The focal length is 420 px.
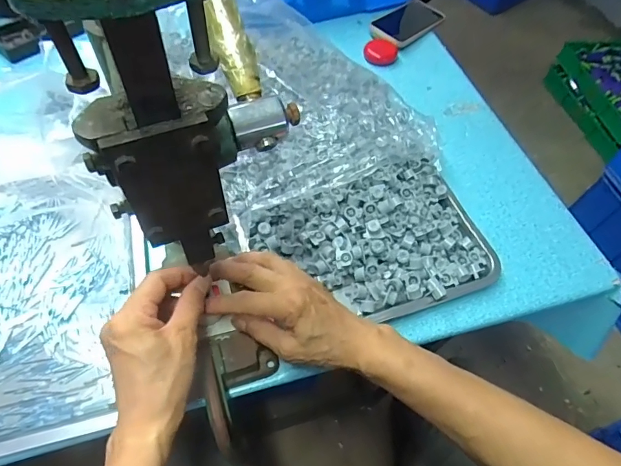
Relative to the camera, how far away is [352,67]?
0.659 metres

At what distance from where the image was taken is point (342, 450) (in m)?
1.045

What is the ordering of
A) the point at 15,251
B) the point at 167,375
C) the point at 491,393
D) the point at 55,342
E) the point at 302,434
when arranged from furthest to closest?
the point at 302,434, the point at 15,251, the point at 55,342, the point at 491,393, the point at 167,375

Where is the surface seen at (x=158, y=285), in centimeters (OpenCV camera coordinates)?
(-12.6, 4.4, 35.1)

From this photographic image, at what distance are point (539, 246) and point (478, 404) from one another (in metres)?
0.267

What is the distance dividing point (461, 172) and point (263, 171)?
282mm

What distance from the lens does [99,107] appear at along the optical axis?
220mm

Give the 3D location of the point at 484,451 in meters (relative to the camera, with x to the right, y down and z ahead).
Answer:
(0.144, 0.181, 0.351)

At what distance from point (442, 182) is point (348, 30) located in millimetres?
381

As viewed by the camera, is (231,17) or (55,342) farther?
(55,342)

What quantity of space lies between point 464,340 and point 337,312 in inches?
37.17

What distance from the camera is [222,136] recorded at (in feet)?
0.855

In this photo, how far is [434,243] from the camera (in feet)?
1.655

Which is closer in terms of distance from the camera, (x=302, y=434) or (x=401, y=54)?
(x=401, y=54)

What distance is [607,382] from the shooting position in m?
1.155

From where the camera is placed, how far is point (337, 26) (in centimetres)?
77.3

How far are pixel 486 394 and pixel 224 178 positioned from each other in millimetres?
367

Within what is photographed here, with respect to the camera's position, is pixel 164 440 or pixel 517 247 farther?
pixel 517 247

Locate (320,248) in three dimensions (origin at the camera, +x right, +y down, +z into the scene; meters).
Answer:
(0.012, 0.018, 0.490)

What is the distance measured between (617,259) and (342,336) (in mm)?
1225

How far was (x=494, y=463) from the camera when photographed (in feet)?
1.140

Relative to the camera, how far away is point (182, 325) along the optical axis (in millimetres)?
343

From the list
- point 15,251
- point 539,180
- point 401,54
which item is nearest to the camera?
point 15,251
